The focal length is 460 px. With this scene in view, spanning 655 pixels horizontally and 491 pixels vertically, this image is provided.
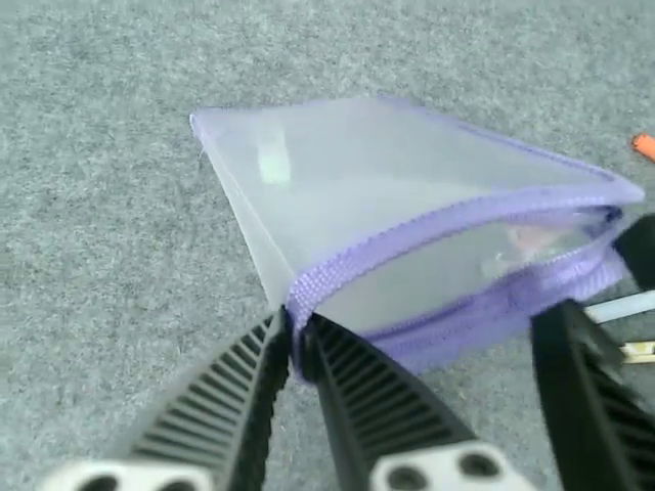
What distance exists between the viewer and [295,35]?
0.275 metres

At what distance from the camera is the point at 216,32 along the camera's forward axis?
0.266 metres

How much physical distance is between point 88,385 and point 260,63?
0.203 metres

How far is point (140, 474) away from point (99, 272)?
0.206 m

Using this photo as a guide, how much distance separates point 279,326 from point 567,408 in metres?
0.069

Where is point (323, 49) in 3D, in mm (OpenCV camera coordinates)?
(3, -114, 278)

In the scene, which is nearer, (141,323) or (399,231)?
(399,231)

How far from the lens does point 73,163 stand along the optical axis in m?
0.255

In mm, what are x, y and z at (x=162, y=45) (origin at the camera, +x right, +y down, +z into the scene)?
(-88, -110, 261)

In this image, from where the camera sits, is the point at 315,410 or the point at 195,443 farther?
the point at 315,410

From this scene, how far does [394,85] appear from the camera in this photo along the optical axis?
11.20 inches

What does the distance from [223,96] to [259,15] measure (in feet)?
0.171

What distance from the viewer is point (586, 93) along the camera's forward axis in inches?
11.53

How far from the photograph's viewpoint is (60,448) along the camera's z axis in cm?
24.4

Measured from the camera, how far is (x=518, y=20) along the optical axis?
0.950ft

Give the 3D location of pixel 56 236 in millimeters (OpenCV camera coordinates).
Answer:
(-142, -2, 254)

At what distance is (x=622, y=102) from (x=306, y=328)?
28.2 centimetres

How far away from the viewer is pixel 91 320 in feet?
0.829

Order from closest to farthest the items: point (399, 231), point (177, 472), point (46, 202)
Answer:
point (177, 472), point (399, 231), point (46, 202)

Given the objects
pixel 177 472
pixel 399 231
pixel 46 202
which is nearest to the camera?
pixel 177 472

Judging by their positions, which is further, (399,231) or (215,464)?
(399,231)

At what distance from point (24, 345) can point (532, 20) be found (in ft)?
1.147

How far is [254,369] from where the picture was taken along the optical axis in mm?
106
